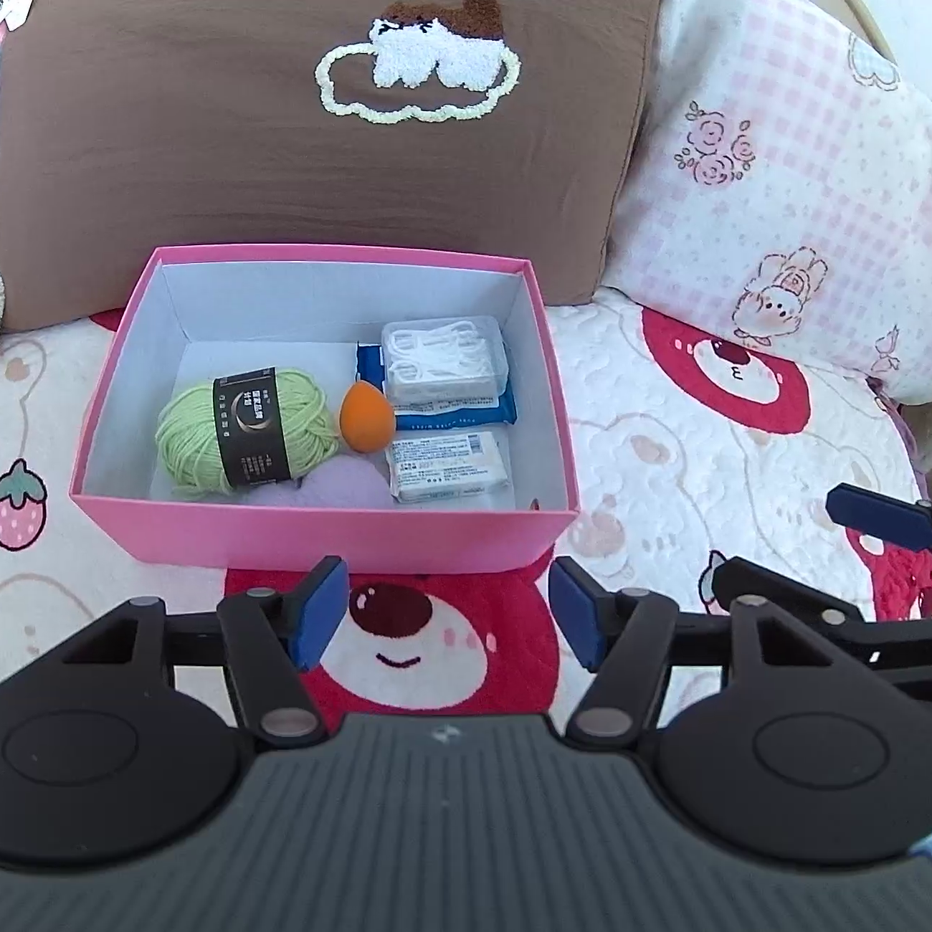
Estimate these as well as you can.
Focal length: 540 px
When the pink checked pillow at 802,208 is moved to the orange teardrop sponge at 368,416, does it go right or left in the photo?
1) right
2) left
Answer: 2
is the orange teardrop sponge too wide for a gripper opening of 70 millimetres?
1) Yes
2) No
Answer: 2
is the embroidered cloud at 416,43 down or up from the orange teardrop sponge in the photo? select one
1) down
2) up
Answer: 2
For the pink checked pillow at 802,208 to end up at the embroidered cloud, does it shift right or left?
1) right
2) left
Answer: 2
